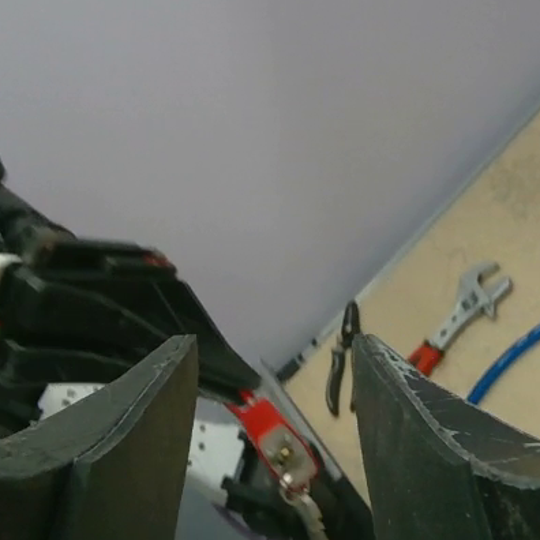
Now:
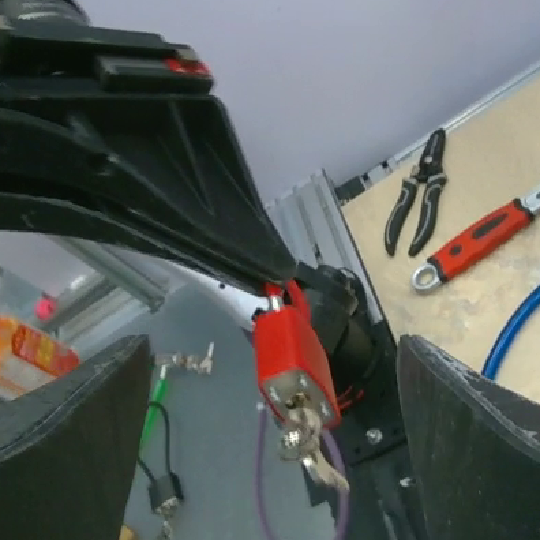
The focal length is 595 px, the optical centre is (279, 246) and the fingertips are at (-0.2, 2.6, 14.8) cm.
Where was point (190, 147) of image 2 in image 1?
[171, 310]
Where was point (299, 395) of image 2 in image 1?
[285, 451]
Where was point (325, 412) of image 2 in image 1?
[307, 465]
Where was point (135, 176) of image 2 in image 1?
[142, 324]
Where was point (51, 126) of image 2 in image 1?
[85, 293]
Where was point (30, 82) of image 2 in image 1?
[64, 272]
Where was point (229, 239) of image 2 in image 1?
[211, 360]
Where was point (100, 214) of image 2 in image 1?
[115, 360]
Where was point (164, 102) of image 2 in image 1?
[149, 283]
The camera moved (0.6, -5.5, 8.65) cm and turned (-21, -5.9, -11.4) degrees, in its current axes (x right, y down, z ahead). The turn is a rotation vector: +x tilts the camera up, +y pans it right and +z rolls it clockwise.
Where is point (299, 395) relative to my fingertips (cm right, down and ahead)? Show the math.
Match in image 1: (285, 451)
Lens distortion: small
Corrected for the turn = (285, 451) rotated by (21, 5.9, 11.4) degrees = (327, 230)
Disparity in y = 230 - 395 = -165 px
Pixels from centre = 230 - 246 = -16 px
Depth = (focal length * move down - pixels from centre * move ahead) / disparity = (595 * (-5.5) - (-16) * 8.65) / (-165) = (-3272.5 - (-138.4)) / (-165) = -3134.1 / (-165) = 19.0 cm
Right of the camera = (x - centre x) * depth / focal length = (299 - 279) * 19.0 / 595 = 0.6 cm
Down from the camera = (y - centre y) * depth / focal length = (395 - 246) * 19.0 / 595 = 4.8 cm
Offset = (right, down, depth) - fingertips = (0.6, 4.8, 19.0) - (-0.2, 2.6, 14.8) = (0.8, 2.2, 4.2) cm
Between the fingers? no
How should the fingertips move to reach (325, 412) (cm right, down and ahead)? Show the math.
Match in image 1: (307, 465)
Lens distortion: small
Corrected for the turn = (307, 465) rotated by (21, 5.9, 11.4) degrees = (345, 247)
Disparity in y = 247 - 412 = -165 px
Pixels from centre = 247 - 246 = 1 px
Depth = (focal length * move down - pixels from centre * move ahead) / disparity = (595 * (-5.5) - 1 * 8.65) / (-165) = (-3272.5 - 8.65) / (-165) = -3281.15 / (-165) = 19.9 cm
Right of the camera = (x - centre x) * depth / focal length = (325 - 279) * 19.9 / 595 = 1.5 cm
Down from the camera = (y - centre y) * depth / focal length = (412 - 246) * 19.9 / 595 = 5.6 cm
Offset = (right, down, depth) - fingertips = (1.5, 5.6, 19.9) - (-0.2, 2.6, 14.8) = (1.7, 3.0, 5.1) cm
Between the fingers? no
